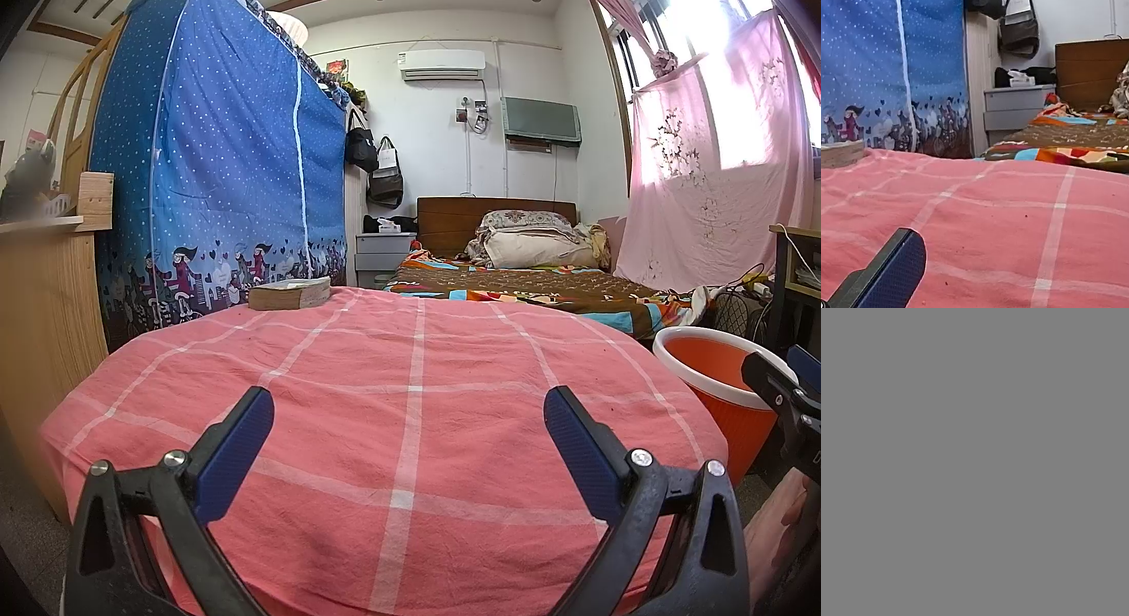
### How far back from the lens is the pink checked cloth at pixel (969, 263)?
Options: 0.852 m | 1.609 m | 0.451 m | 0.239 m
0.239 m

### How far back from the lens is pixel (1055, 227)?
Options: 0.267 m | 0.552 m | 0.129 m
0.267 m

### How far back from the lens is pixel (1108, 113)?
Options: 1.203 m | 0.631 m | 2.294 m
2.294 m

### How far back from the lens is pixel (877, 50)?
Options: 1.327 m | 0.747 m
1.327 m

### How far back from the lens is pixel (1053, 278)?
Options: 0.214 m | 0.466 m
0.214 m

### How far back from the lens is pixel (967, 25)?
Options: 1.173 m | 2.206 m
2.206 m

